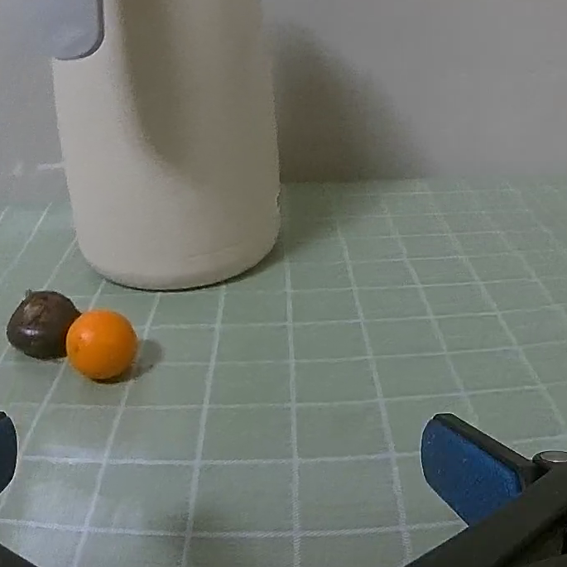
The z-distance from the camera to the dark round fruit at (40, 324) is 29.2 centimetres.
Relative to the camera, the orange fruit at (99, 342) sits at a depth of 26.4 centimetres.
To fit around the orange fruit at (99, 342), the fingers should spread 3.2 centimetres.
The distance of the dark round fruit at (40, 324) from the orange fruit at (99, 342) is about 4.5 centimetres.
